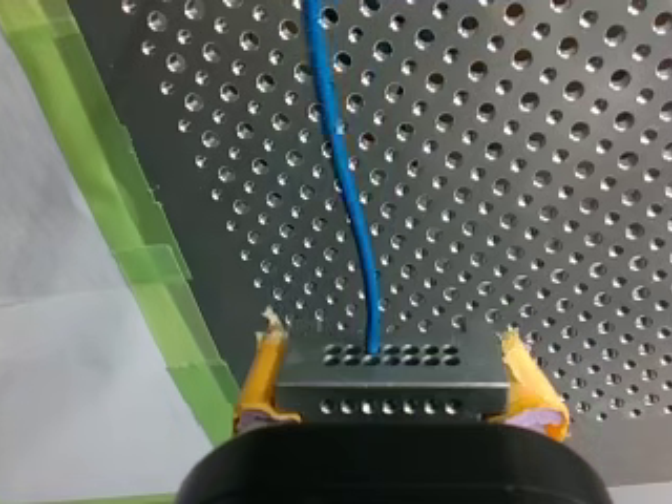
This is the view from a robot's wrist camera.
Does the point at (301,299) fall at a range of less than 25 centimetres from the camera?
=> Nope.
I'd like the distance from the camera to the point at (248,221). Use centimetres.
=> 35.9 centimetres.
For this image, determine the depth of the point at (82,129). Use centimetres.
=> 34.8 centimetres.
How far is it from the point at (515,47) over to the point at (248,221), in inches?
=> 6.6 inches.
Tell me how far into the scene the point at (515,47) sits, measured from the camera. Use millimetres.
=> 283 millimetres.
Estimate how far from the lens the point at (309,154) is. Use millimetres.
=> 330 millimetres.
